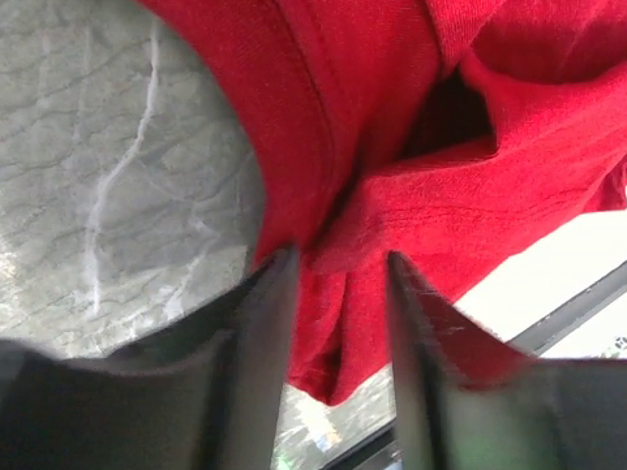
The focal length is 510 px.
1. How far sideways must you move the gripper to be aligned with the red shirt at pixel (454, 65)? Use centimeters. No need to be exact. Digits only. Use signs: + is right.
3
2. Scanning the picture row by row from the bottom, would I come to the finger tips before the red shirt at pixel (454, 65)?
yes
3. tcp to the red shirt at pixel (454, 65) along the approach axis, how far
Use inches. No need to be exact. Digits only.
1
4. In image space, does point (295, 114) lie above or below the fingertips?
above
